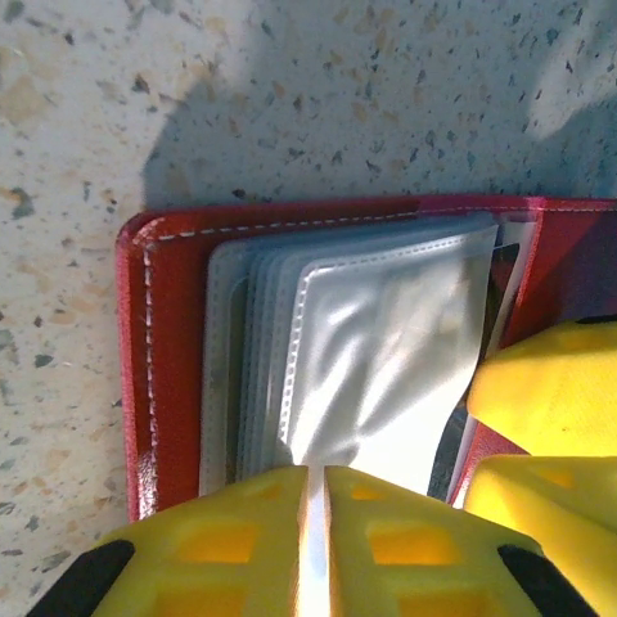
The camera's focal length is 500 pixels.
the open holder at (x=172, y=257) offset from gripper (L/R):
20 millimetres to the left
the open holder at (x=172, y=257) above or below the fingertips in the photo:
above
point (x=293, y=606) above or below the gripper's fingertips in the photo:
below
